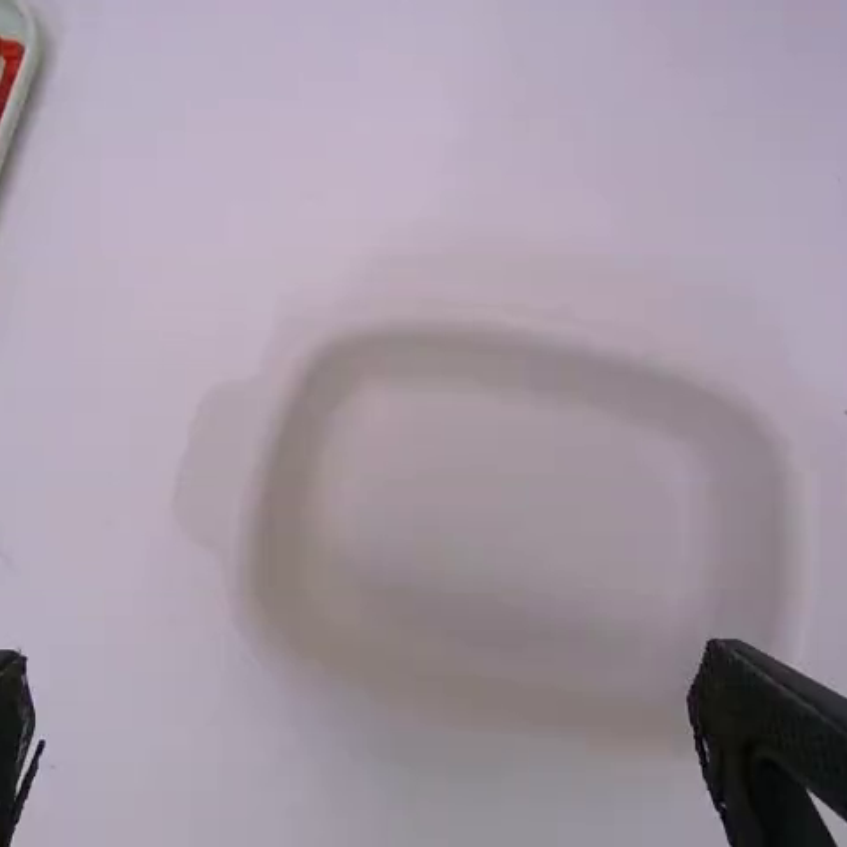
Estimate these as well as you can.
**Straight-line distance, gripper fingertips to the white rectangular dish at (509, 512)? In centimetres, please. A rough figure will do.**
roughly 19 centimeters

